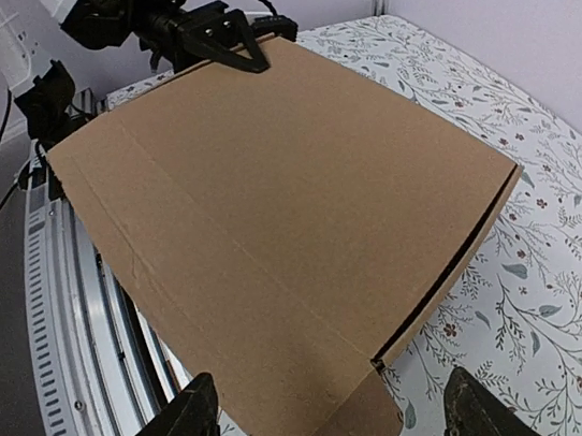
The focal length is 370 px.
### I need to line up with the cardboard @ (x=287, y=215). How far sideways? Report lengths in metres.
left by 0.021 m

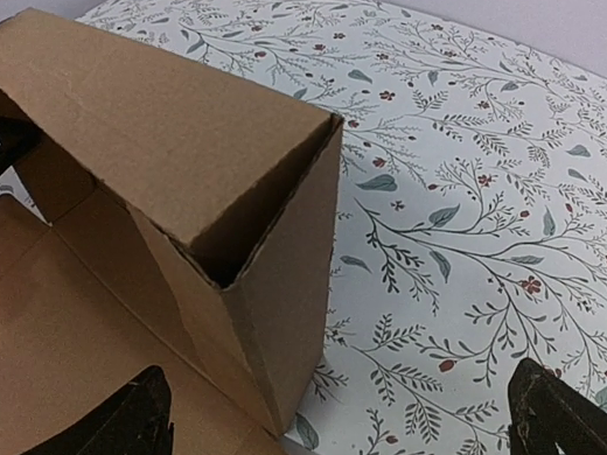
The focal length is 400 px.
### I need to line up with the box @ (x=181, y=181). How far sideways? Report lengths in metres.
left by 0.039 m

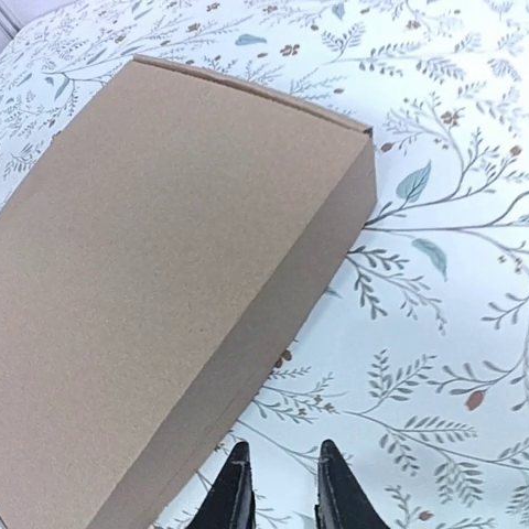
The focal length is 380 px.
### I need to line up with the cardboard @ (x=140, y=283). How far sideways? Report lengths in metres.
left by 0.057 m

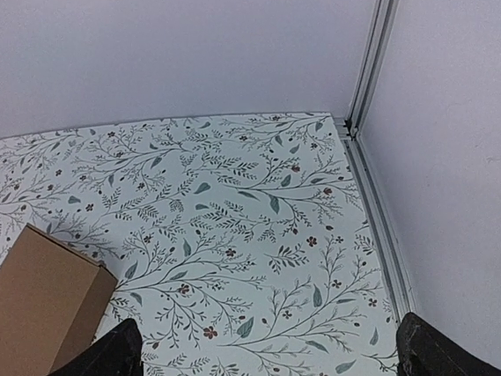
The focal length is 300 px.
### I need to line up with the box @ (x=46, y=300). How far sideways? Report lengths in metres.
left by 0.303 m

